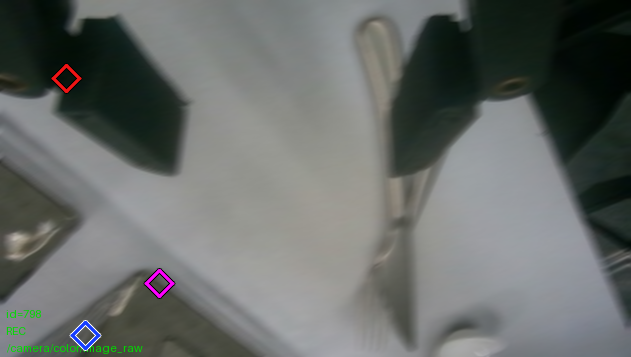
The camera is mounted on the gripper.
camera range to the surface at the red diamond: 6.7 cm
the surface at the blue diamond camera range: 18.5 cm
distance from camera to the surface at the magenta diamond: 21.9 cm
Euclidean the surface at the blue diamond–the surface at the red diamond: 18.2 cm
